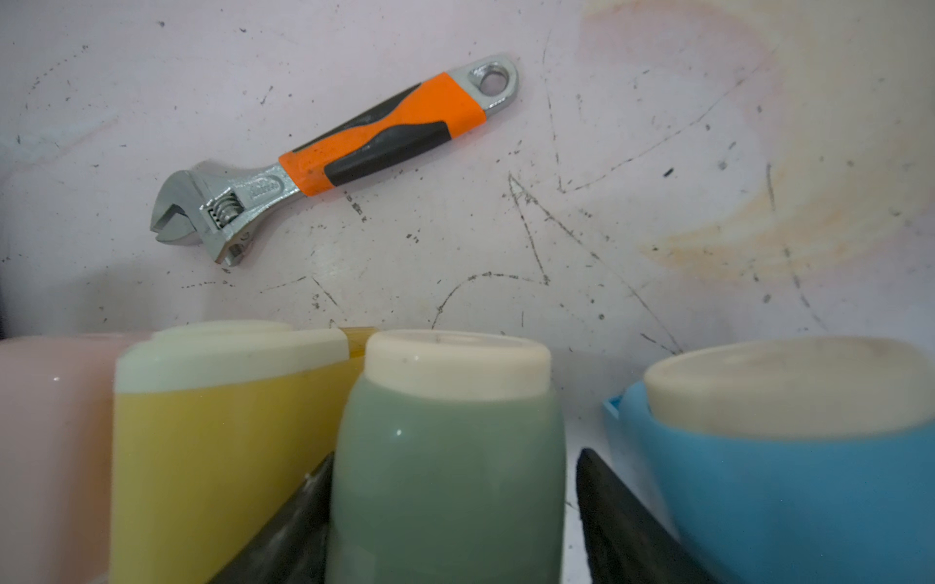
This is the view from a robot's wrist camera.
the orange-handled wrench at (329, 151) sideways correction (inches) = left: 2.5
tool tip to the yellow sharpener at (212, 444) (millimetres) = 63
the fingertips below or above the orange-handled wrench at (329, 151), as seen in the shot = below
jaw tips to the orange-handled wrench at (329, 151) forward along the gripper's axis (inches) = 4.1
